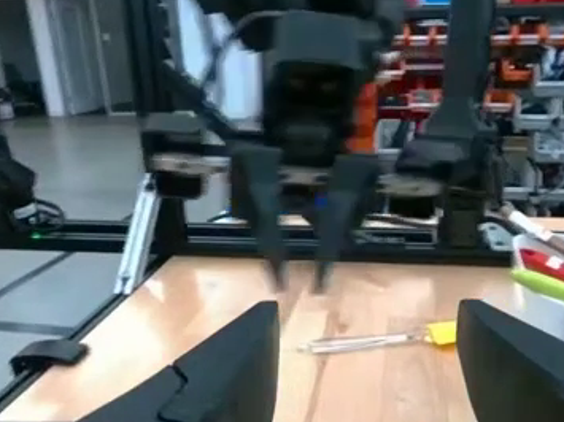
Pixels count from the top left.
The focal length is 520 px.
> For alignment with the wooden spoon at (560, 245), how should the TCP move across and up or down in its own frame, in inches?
right 7.9, down 4.4
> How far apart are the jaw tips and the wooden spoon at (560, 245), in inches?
15.5
